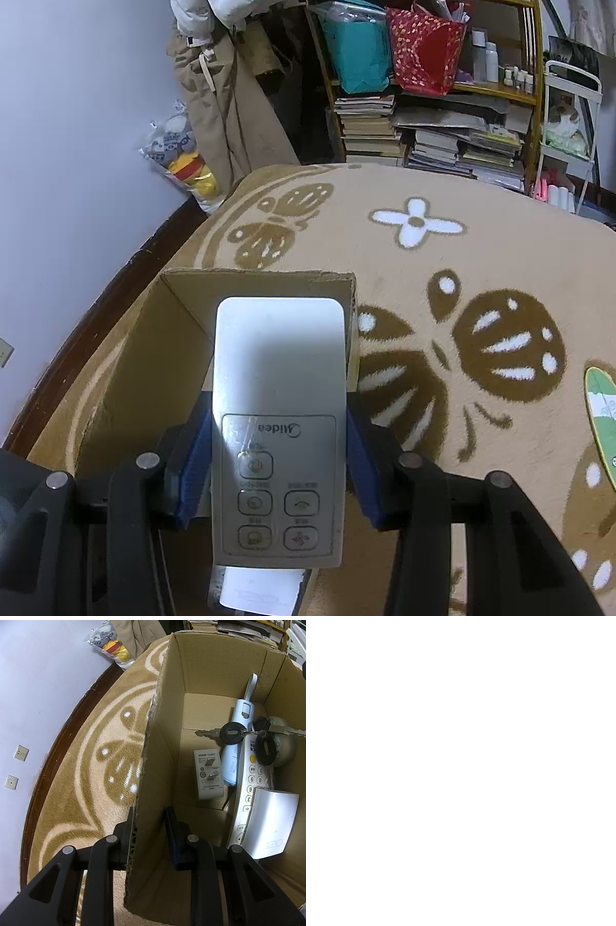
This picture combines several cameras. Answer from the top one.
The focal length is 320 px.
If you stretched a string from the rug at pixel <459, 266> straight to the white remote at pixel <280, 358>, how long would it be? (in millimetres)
Around 258 mm.
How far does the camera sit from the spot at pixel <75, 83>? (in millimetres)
Around 616 mm.
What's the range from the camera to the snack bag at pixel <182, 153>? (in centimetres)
Around 94.3 cm.
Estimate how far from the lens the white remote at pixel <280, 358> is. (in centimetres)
Around 11.3 cm.
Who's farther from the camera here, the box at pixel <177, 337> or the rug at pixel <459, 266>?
The rug.
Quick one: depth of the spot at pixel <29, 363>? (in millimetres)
Around 755 mm.
